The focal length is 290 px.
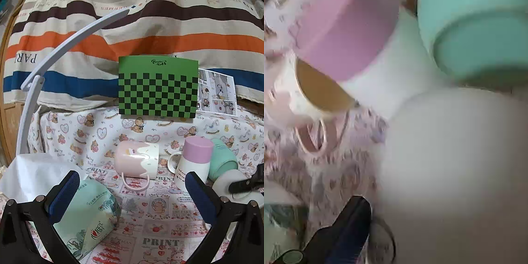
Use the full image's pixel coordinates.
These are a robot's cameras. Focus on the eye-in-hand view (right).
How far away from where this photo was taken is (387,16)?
156mm

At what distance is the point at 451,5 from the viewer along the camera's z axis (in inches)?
4.80

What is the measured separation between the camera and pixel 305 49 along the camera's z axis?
0.15 metres

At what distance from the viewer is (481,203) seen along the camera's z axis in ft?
0.27

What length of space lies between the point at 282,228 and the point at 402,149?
0.22 metres

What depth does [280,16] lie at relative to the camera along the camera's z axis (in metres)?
0.24

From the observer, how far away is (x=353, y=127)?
0.28 m

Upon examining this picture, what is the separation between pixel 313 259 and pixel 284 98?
20.9 centimetres

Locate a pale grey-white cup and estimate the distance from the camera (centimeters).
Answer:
(458, 206), 8.3 centimeters

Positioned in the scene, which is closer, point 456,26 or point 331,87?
point 456,26

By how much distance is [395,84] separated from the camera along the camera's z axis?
0.17 m

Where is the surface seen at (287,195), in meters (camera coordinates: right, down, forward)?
(-0.120, 0.068, 0.289)

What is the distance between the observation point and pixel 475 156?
8.7 centimetres

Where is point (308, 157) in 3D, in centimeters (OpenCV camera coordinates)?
(-10.4, 3.0, 32.3)

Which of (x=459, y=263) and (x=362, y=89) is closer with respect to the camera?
(x=459, y=263)

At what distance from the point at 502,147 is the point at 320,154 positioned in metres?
0.23

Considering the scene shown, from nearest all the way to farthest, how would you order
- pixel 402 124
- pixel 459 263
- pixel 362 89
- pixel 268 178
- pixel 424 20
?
pixel 459 263 < pixel 402 124 < pixel 424 20 < pixel 362 89 < pixel 268 178

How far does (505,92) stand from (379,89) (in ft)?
0.27
